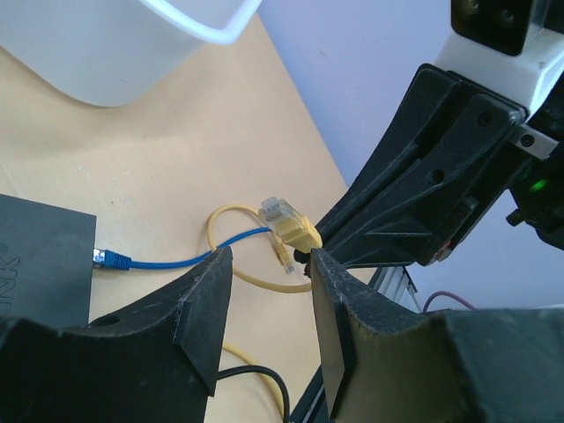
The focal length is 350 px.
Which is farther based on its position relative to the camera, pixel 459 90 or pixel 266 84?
pixel 266 84

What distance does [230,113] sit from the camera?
0.501 m

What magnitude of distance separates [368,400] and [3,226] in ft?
0.790

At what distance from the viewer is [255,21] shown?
704mm

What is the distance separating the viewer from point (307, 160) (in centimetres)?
64.2

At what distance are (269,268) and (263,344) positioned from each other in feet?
0.310

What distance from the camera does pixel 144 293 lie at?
293 millimetres

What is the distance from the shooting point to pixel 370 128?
726mm

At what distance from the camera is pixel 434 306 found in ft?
2.550

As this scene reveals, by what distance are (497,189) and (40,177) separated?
311mm

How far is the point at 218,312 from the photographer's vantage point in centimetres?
11.9

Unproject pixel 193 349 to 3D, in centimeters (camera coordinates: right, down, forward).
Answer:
(-2.3, 3.4, 8.7)

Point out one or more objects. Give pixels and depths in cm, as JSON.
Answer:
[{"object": "switch", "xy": [40, 256], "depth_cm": 21.9}, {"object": "yellow plug", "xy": [290, 225], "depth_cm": 14.0}]

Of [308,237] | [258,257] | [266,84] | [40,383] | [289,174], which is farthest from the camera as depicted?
[266,84]

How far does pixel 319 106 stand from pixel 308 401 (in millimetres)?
587

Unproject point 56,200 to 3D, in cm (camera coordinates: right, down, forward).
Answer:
(-17.6, -1.2, 26.4)

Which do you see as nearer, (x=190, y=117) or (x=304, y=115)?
(x=190, y=117)

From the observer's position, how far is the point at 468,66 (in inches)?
6.94
